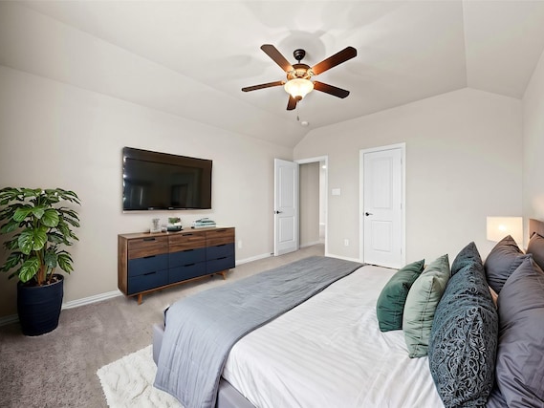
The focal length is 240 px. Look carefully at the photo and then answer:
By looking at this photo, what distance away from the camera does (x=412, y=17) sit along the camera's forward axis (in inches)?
82.6

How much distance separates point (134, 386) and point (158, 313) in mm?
1087

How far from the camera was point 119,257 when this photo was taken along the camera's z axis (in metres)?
3.02

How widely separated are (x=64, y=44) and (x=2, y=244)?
2041 millimetres

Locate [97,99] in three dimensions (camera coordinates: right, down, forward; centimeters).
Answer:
(-212, -127, 295)

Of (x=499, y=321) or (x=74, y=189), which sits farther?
(x=74, y=189)

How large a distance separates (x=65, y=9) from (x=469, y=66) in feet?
13.4

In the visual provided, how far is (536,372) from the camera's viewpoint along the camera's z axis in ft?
2.26

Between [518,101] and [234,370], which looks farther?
[518,101]

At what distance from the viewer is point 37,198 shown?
2.21 m

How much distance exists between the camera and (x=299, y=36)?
93.2 inches

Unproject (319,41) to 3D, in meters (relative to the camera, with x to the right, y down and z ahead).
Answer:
(0.47, -1.61, 2.43)

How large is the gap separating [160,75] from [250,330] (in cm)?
308

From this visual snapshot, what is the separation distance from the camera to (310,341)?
1184 mm

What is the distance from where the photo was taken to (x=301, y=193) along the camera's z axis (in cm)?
634

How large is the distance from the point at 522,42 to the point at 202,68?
3.09 meters

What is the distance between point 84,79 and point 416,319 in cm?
376

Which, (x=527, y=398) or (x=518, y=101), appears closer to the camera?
(x=527, y=398)

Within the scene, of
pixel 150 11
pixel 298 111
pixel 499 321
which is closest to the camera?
pixel 499 321

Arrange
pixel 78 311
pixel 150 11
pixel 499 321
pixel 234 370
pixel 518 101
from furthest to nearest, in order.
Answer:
pixel 518 101, pixel 78 311, pixel 150 11, pixel 234 370, pixel 499 321

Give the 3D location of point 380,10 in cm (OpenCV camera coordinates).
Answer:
(89, -160, 203)

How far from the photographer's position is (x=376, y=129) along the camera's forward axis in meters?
4.39

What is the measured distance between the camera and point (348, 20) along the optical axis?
215 centimetres
